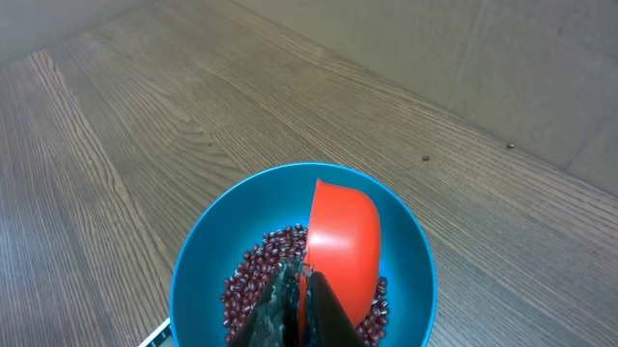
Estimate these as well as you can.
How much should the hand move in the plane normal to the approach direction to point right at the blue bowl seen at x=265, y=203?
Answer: left: 3.6 cm; down: 6.3 cm
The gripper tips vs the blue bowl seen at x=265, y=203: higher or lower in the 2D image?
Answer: lower
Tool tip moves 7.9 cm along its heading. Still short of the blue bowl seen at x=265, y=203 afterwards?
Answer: yes
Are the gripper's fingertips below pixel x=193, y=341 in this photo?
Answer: no
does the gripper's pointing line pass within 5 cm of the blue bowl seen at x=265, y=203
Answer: no
